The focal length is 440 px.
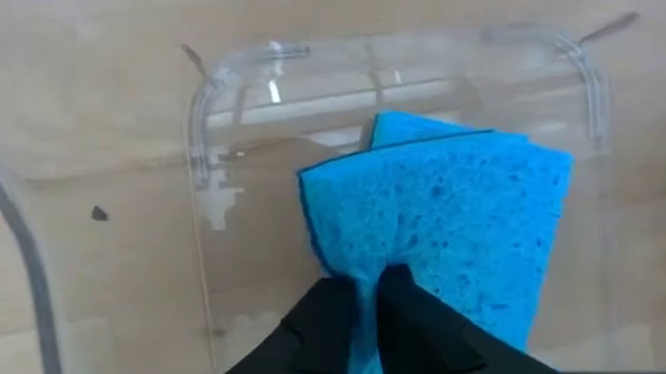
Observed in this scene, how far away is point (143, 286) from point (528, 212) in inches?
4.65

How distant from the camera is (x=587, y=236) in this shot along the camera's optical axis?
0.525ft

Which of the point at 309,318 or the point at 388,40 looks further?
the point at 388,40

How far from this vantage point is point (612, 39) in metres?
0.160

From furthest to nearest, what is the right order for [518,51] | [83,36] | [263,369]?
[518,51] > [83,36] > [263,369]

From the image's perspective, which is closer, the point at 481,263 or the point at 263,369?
the point at 263,369

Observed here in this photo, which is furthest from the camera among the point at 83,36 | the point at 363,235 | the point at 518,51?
the point at 518,51

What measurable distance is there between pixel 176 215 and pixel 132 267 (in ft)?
0.073

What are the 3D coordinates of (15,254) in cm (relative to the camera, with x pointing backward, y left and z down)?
(-13.1, 10.0, 2.1)

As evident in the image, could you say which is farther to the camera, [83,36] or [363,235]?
[83,36]

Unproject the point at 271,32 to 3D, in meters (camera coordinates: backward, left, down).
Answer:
(-0.142, 0.020, -0.050)

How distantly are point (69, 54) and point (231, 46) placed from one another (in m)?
0.050

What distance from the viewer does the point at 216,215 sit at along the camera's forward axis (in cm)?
14.0

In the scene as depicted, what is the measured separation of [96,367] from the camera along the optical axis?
13.5 centimetres

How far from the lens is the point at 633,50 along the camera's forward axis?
0.161 metres

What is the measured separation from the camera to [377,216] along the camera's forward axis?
0.334ft

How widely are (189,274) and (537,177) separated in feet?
0.353

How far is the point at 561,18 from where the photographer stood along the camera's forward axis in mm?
157

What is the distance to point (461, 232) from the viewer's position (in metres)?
0.112

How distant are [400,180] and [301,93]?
55mm

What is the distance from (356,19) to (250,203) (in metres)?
0.070

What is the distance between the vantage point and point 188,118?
13.8 cm

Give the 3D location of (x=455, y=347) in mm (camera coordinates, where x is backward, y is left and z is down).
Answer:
(-65, -18, 24)
